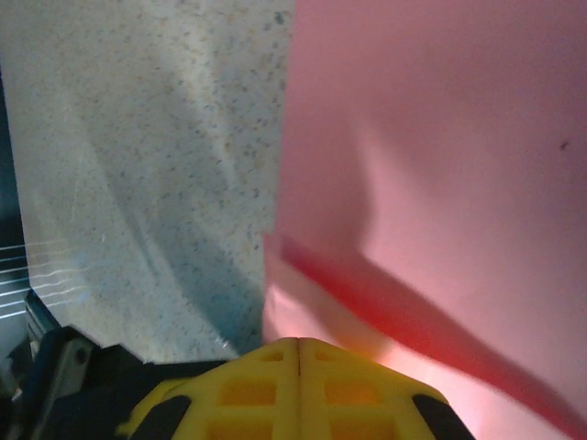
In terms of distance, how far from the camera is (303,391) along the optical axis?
0.214 feet

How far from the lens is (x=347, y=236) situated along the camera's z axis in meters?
0.112

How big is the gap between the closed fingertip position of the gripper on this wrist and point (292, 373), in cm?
2.2

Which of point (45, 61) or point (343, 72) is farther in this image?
point (45, 61)

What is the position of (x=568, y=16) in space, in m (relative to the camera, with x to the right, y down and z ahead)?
(0.052, -0.040, 0.068)

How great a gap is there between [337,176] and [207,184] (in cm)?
7.3

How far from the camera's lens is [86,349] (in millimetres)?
143

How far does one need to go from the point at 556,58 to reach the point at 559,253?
39mm

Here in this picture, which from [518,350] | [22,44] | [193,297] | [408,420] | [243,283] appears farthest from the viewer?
[22,44]

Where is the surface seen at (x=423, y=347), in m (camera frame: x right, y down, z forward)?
(0.036, 0.035, 0.099)

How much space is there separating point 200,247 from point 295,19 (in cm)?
10.7

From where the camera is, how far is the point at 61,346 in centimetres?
13.6

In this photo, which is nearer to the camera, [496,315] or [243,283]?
[496,315]

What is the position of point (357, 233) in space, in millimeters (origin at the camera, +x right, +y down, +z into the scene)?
(19, 3, 109)

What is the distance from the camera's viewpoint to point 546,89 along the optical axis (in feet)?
0.237

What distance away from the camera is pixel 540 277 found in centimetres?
7.7

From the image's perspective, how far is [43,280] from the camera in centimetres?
45.4

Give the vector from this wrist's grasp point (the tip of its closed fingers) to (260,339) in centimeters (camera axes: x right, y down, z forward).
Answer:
(-1.6, 1.4, 5.7)

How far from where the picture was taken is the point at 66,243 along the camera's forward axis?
1.150 ft

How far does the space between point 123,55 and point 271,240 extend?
154 mm

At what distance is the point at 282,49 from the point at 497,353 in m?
0.110

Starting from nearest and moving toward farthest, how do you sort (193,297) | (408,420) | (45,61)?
(408,420), (193,297), (45,61)

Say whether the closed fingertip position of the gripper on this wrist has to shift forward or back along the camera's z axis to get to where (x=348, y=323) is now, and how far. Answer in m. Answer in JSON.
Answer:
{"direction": "forward", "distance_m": 0.024}

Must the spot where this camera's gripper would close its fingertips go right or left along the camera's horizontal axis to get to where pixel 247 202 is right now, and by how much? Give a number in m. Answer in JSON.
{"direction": "left", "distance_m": 0.020}

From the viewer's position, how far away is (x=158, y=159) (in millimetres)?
192

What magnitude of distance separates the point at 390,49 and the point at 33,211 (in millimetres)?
497

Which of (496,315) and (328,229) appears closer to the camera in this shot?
(496,315)
